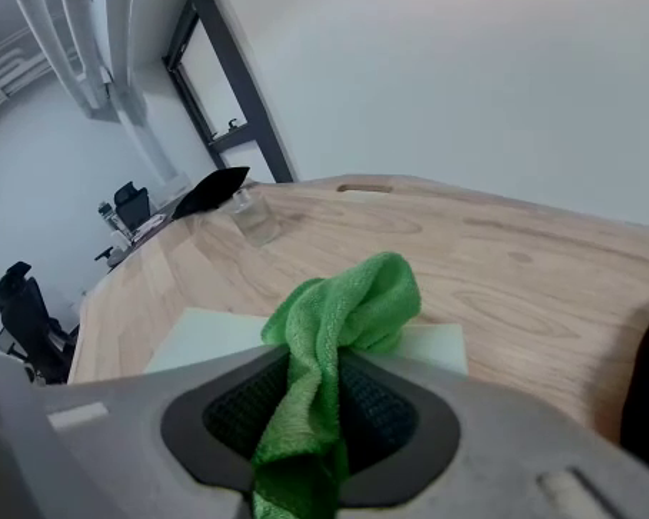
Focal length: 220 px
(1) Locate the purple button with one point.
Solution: Not in view
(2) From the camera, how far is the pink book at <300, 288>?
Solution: Not in the image
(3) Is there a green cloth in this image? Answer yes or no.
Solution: Yes
